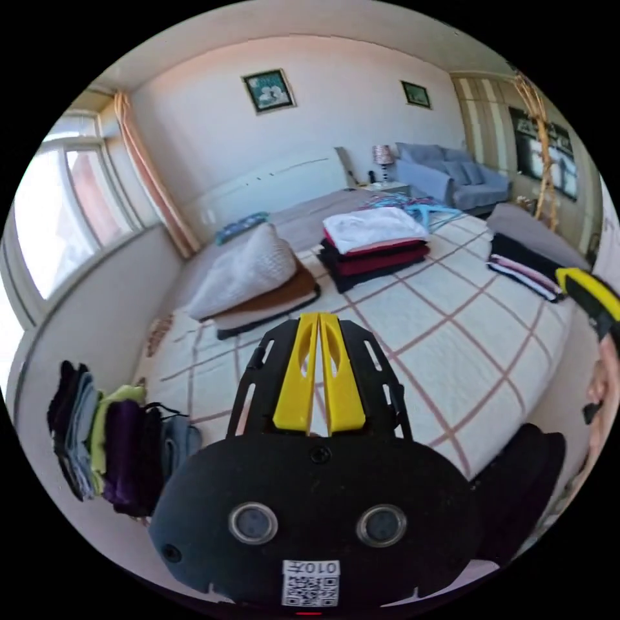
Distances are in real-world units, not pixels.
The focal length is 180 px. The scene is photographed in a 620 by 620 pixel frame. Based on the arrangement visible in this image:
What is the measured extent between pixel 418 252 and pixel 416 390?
1.508ft

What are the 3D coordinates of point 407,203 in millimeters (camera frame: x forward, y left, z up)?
(839, -542, 654)

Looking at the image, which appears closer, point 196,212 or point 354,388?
point 354,388

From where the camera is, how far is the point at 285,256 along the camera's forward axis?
48.2 centimetres

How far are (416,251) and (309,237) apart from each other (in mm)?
699

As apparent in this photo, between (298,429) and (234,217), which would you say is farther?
(234,217)

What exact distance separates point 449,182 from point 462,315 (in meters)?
1.94

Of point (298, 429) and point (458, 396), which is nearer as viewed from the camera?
point (298, 429)

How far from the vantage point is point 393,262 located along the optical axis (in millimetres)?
550

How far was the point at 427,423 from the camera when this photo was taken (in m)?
0.26

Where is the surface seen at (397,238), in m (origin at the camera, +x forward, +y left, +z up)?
(0.492, -0.260, 0.240)

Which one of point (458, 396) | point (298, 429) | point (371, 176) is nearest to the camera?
point (298, 429)

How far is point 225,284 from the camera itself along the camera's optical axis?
488mm

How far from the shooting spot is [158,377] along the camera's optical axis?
0.56 meters

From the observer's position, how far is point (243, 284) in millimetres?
472

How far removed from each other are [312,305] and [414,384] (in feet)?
1.25

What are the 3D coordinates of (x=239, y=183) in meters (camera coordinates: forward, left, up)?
(1.650, 0.846, 1.528)

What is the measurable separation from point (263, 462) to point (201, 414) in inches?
21.00

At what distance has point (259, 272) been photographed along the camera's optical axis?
1.524 ft

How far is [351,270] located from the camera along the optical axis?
559mm

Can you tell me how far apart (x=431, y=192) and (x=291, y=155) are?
5.400 ft

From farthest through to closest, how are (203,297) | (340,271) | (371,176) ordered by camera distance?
(371,176), (340,271), (203,297)

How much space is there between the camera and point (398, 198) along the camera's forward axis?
2.978ft
